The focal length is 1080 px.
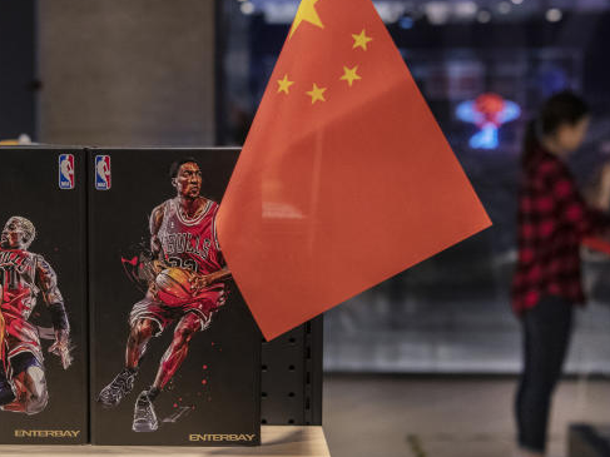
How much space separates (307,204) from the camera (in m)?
1.17

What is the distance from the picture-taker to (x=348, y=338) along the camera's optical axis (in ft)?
21.7

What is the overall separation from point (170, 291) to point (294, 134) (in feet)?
0.72

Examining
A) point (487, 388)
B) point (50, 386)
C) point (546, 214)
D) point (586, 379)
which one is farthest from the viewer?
point (487, 388)

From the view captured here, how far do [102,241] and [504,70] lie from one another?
569 centimetres

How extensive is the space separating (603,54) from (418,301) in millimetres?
1844

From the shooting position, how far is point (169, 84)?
14.7 feet

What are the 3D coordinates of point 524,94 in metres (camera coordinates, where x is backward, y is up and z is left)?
(-6.60, 0.79, -1.29)

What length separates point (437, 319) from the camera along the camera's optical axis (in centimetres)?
698

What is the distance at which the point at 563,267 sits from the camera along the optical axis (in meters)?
4.13

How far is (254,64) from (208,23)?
1.98 metres

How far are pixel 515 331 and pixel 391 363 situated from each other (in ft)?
3.02

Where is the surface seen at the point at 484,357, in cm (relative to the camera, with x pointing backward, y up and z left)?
(-658, -77, -106)

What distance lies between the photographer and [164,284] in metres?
1.18

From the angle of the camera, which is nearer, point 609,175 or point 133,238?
point 133,238

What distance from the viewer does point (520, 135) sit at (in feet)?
21.8

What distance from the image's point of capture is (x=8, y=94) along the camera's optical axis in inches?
215

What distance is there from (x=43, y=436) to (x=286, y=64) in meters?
0.50

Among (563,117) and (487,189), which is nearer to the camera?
(563,117)

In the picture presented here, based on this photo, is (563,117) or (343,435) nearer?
(563,117)

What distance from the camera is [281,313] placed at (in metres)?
1.15

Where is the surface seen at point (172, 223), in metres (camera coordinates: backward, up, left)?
(-1.19, 0.01, 0.15)

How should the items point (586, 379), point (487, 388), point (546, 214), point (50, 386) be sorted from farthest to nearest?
1. point (487, 388)
2. point (586, 379)
3. point (546, 214)
4. point (50, 386)
